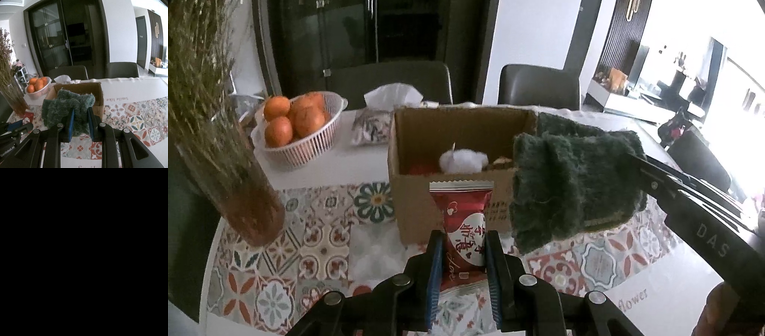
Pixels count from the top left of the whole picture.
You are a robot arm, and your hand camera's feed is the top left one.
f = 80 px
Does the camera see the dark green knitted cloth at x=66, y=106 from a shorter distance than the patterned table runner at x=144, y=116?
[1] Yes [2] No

[1] Yes

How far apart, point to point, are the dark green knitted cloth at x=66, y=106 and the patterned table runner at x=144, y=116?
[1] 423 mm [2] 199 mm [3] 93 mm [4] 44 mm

[1] 423 mm

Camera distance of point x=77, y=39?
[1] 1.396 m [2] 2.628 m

[1] 1.396 m

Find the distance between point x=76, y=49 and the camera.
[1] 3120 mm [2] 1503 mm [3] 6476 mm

[2] 1503 mm

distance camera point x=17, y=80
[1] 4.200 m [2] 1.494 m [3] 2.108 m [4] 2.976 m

[2] 1.494 m

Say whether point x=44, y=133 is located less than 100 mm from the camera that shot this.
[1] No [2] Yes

[2] Yes

